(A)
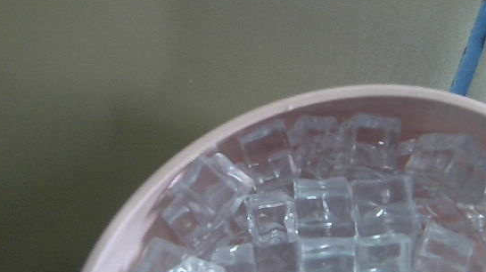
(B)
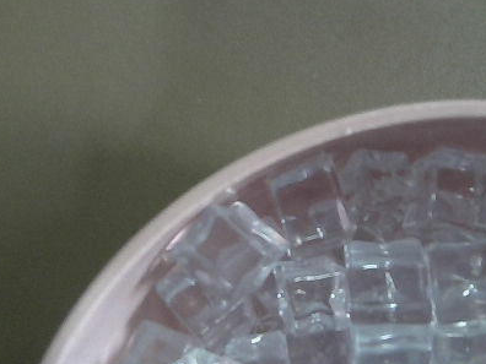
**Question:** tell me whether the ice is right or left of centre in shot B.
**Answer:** right

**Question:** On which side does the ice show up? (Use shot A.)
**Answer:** right

